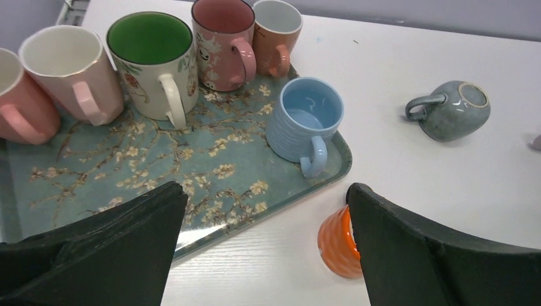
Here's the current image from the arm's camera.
Query: To bring the orange mug at pixel column 340, row 255 horizontally closer to the pink mug at pixel column 29, row 113, is moving it rightward in the image the wrong way?
A: yes
B: no
Result: A
Query: If someone at the camera is told to take the rightmost of the two, which do they pick, the pink mug at pixel column 29, row 113 or the blue handle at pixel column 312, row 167?
A: the blue handle
B: the pink mug
Result: A
Query: Hooking the tray at pixel column 72, row 176 and towing it leftward across the picture would take it which way, toward the centre or away from the centre?
A: toward the centre
B: away from the centre
Result: B
Query: If y coordinates were measured upward from the bottom edge of the photo, which of the orange mug at pixel column 340, row 255 or the blue handle would have the smaller y?
A: the orange mug
B: the blue handle
Result: A
